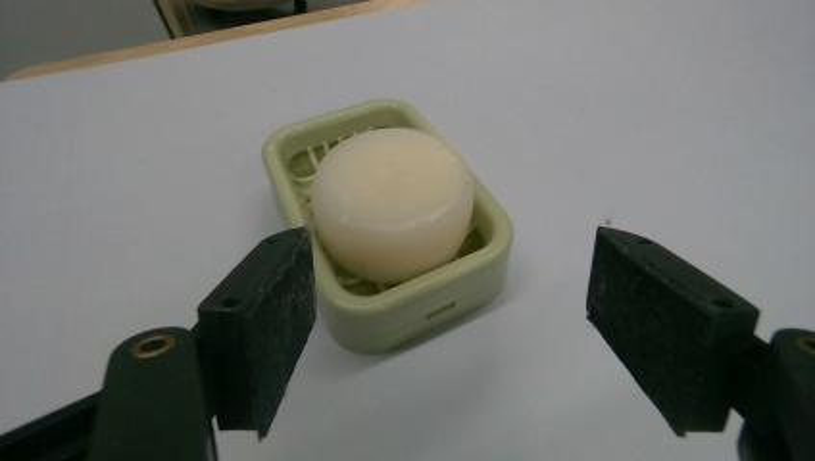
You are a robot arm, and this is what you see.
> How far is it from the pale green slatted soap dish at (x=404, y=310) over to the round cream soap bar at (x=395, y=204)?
4.0 cm.
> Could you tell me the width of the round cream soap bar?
6.4 cm.
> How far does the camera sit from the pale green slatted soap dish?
15.8 cm.
